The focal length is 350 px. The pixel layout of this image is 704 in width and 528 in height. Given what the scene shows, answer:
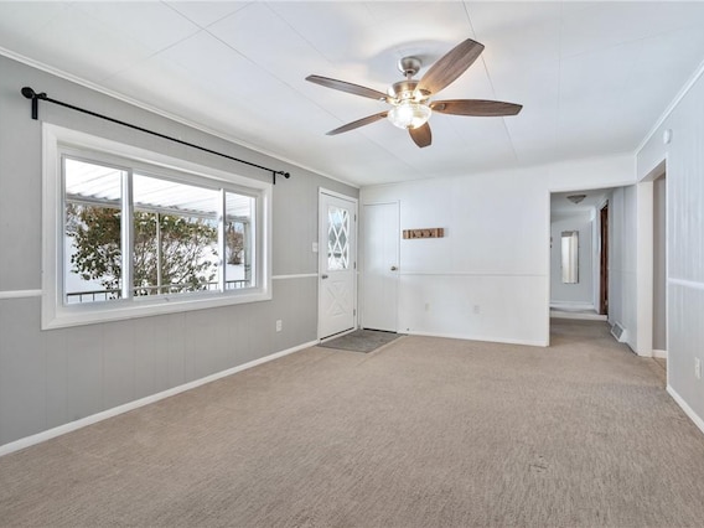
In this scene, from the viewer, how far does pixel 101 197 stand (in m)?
2.71

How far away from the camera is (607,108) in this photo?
280 cm

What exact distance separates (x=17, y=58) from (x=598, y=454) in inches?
164

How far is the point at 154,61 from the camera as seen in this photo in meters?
2.24

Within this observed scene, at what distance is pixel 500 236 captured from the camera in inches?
192

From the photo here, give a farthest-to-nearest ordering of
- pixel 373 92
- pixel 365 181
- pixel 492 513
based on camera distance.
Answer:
1. pixel 365 181
2. pixel 373 92
3. pixel 492 513

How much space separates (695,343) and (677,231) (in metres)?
0.85

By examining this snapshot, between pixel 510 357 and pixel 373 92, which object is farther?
pixel 510 357

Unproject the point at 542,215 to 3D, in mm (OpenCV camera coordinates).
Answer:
(2536, -652, 4597)

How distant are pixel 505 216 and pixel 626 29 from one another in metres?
3.12

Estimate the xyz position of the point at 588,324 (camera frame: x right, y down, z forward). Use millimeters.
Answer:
(4216, 1071, 6128)

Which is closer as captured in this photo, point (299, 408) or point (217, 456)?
point (217, 456)

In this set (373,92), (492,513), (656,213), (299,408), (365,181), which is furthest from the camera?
(365,181)

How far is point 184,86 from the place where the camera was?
255 centimetres

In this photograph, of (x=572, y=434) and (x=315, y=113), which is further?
(x=315, y=113)

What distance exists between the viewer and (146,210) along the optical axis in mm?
3018

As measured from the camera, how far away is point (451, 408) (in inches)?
106

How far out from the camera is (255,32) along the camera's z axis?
194cm

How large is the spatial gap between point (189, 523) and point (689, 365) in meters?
3.29

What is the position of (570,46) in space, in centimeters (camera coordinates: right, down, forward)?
(126, -126, 199)

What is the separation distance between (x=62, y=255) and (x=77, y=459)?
4.21 ft

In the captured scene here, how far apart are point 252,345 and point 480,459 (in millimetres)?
2586

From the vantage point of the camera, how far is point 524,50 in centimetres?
203
